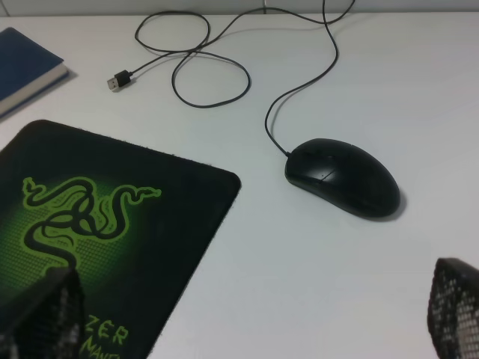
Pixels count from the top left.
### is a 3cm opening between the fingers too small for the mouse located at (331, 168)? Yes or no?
Yes

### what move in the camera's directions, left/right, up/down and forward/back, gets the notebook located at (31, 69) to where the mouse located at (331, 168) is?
Right by 35.1cm / down by 13.1cm / back by 16.6cm

